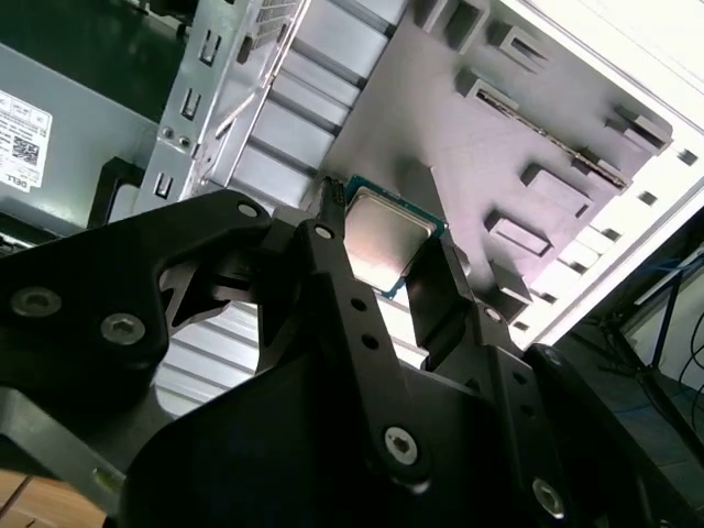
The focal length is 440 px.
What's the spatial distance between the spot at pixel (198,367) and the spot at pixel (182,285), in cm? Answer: 42.2 centimeters.
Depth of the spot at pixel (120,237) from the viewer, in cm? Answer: 8.3 centimeters.
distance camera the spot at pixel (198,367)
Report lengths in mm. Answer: 480 millimeters.
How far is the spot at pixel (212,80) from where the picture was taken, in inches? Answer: 6.2 inches.
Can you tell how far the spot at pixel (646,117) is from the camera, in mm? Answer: 310 millimeters.
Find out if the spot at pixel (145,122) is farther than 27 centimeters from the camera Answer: No.
